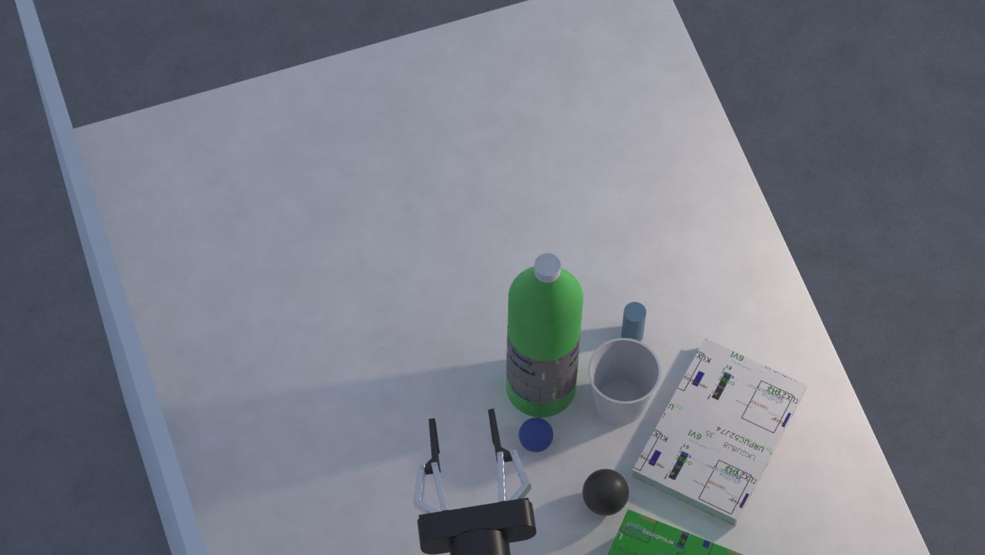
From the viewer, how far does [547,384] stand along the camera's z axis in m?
3.043

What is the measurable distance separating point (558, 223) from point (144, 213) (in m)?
0.538

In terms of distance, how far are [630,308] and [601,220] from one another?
17.6cm

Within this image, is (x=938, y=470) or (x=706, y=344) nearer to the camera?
(x=706, y=344)

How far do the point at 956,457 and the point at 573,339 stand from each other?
123.9 cm

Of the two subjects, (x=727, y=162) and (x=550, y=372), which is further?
(x=727, y=162)

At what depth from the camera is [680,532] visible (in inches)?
117.17

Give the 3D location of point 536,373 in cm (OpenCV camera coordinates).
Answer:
(5.3, 11.5, 301.8)

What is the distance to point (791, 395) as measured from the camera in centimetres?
311.8

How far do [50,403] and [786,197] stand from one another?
127.0cm

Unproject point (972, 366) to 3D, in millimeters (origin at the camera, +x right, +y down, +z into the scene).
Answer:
(782, 145, 4086)

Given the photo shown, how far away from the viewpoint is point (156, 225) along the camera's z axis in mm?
3252

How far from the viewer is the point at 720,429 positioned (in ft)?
10.151

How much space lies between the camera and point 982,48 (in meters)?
4.387

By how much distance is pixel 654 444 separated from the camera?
3084 mm

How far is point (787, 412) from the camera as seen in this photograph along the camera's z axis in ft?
10.192

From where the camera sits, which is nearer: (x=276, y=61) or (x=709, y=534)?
(x=709, y=534)

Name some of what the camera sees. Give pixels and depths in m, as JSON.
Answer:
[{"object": "book", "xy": [719, 432], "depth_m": 3.093}]
